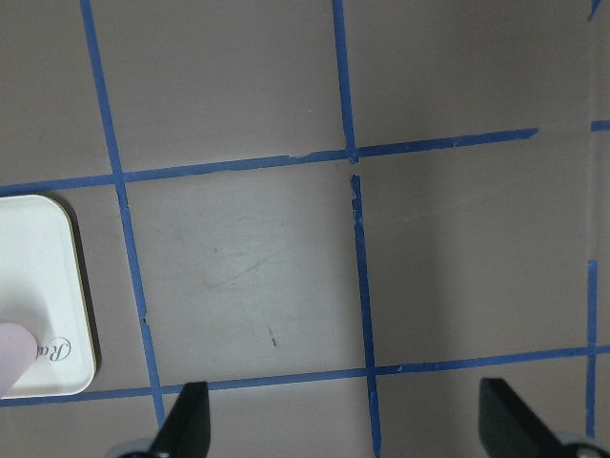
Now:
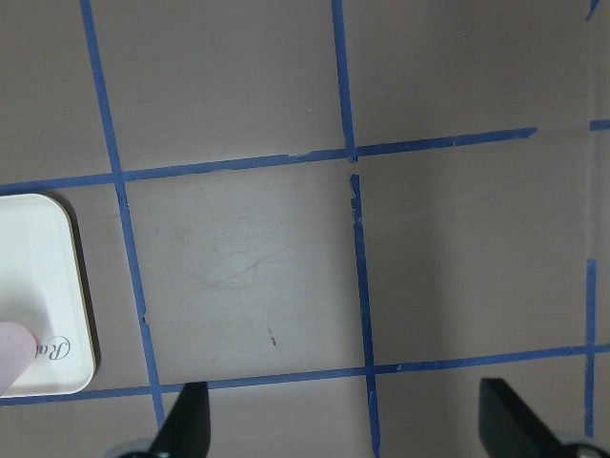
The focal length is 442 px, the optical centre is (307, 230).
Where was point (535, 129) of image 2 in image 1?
[535, 130]
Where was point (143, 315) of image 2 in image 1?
[144, 316]
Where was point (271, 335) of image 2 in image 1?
[271, 336]
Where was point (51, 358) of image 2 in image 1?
[52, 359]
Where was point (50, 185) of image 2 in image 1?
[51, 186]
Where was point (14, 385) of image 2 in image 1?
[15, 385]
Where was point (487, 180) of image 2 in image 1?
[488, 181]
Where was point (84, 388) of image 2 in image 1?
[85, 389]
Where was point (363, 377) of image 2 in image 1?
[364, 378]
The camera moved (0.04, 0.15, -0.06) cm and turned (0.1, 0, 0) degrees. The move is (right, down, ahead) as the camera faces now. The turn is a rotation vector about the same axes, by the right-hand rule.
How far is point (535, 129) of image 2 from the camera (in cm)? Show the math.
Same point in image 1: (535, 130)
Lens distortion: small
Without the rotation = (535, 130) rotated by (-0.1, 0, 0) degrees = (535, 131)
Parallax in y = 131 − 129 = 2 px, too small to triangulate
Estimated depth ≈ 43.9 cm
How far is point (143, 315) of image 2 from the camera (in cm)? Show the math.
Same point in image 1: (144, 316)
Lens distortion: small
Without the rotation = (144, 316) rotated by (-0.1, 0, 0) degrees = (144, 317)
Parallax in y = 317 − 315 = 2 px, too small to triangulate
Estimated depth ≈ 48.3 cm
